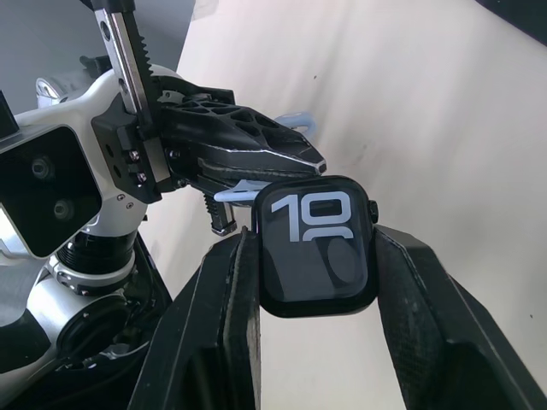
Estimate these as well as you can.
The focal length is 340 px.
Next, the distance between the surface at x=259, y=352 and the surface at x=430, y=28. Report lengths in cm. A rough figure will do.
Around 19 cm
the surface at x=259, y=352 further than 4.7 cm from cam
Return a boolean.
True
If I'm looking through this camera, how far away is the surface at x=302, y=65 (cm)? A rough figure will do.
Around 28 cm
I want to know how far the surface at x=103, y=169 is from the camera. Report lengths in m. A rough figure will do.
Around 0.15 m
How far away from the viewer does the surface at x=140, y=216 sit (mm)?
Around 253 mm
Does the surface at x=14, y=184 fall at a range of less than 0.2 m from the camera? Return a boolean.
True
